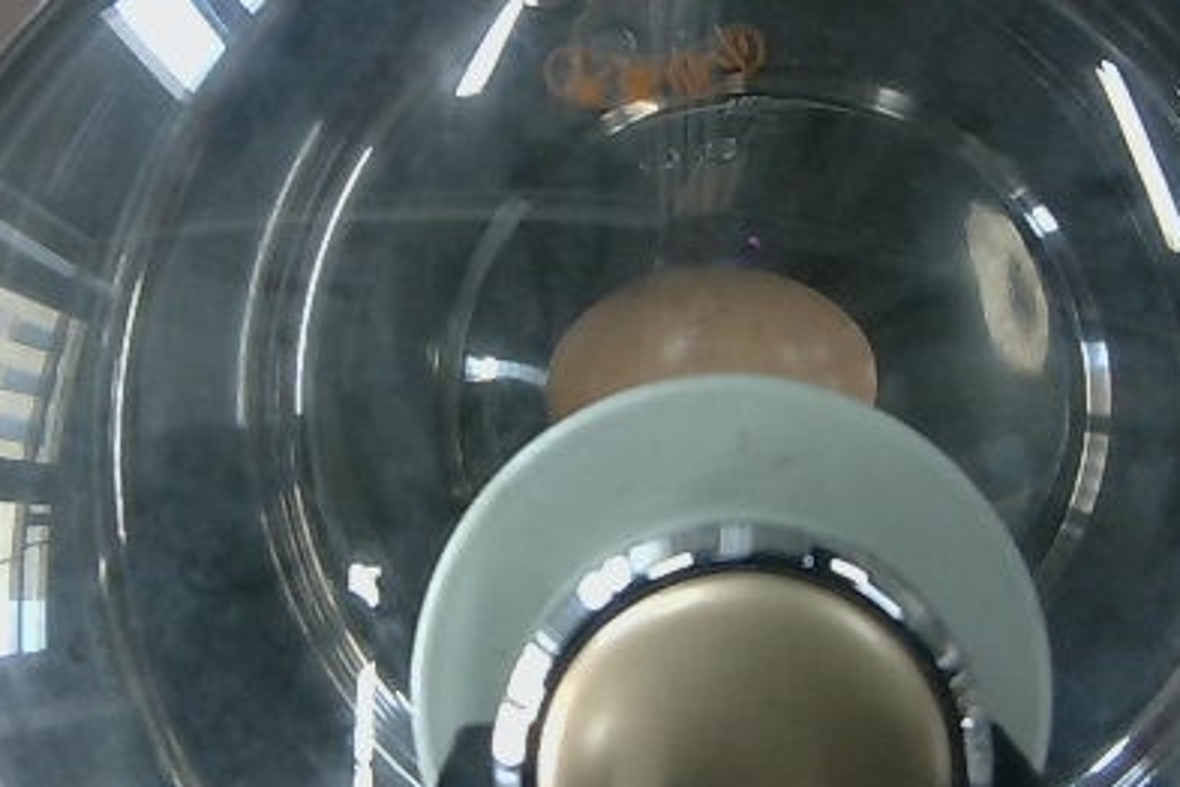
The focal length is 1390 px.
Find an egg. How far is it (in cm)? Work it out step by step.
Position in the image: (680, 319)
Endpoints: (557, 347), (860, 329)
Size in pixels = sqrt((860 - 557)^2 + (347 - 329)^2) = 304 px
True size ≈ 5.3 cm
Distance = focal length * true size / size in pixels = 1390 * 5.3 / 304 = 24.2 cm
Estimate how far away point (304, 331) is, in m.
0.229
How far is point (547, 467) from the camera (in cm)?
14.9
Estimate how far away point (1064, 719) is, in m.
0.239
